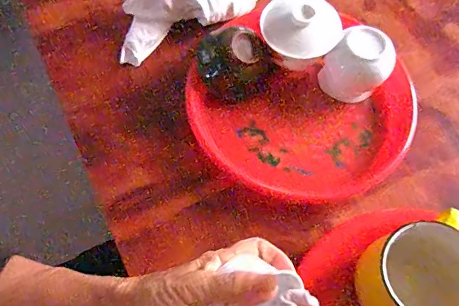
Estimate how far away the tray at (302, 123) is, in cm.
48.3
